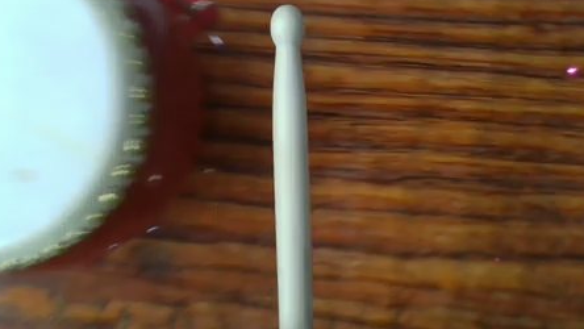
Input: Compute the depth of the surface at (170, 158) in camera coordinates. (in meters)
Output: 0.320
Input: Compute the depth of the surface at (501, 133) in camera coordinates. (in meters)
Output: 0.370
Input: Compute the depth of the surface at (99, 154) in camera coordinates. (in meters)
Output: 0.282
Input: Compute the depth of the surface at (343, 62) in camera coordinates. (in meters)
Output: 0.381
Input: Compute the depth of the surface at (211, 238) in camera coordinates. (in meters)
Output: 0.394
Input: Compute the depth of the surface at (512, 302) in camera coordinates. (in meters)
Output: 0.372
